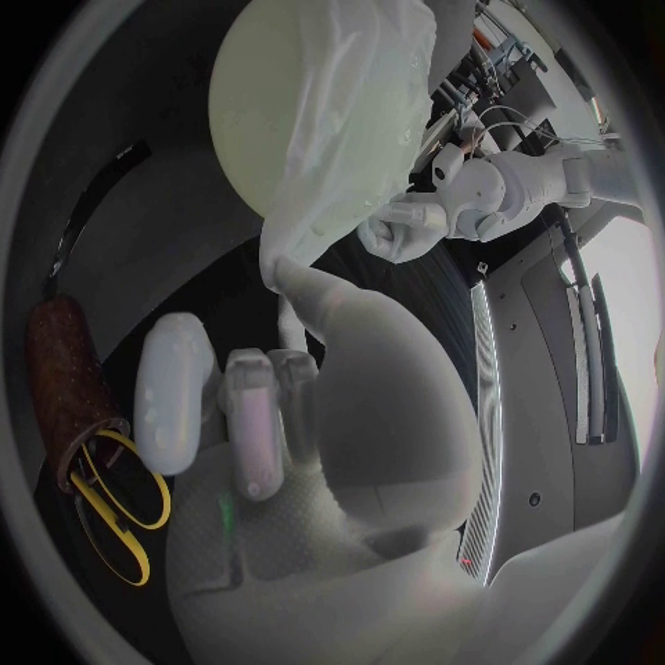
Tell me the distance from the viewpoint to pixel (464, 313).
a. 4.96m
b. 3.50m
c. 1.74m
d. 2.46m
=> c.
At what distance from the camera does pixel (374, 273) appear?
a. 1.05m
b. 0.36m
c. 1.80m
d. 0.62m
=> a.
Depth check: which is nearer the camera, pixel (463, 275) or pixel (409, 290)?
a. pixel (409, 290)
b. pixel (463, 275)
=> a.
